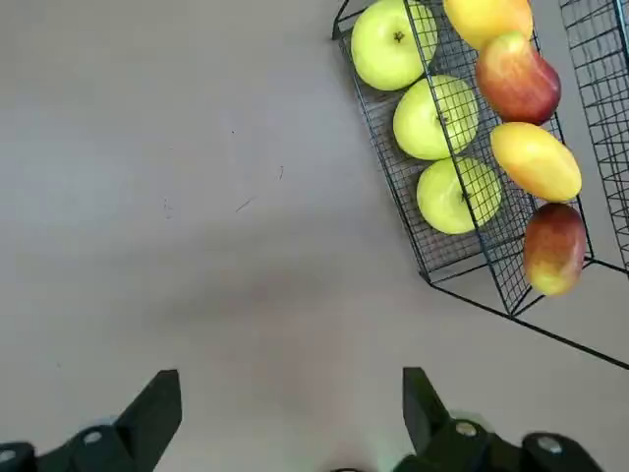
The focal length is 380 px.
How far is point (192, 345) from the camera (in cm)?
64.7
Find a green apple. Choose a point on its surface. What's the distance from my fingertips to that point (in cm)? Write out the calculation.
Where the fingertips would meet: pixel (294, 371), depth ≈ 15.6 cm
Green apple: pixel (418, 128), depth ≈ 49.0 cm
Ahead = object depth - fingertip depth = 49.0 - 15.6 = 33.4 cm
Right of the fingertips ≈ 14.0 cm
Down from the fingertips ≈ -19.6 cm
Straight-line distance = sqrt(ahead^2 + right^2 + down^2) = sqrt(33.4^2 + 14.0^2 + (-19.6)^2) = 41.2 cm
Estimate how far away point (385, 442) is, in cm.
67.1
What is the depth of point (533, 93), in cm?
37.1
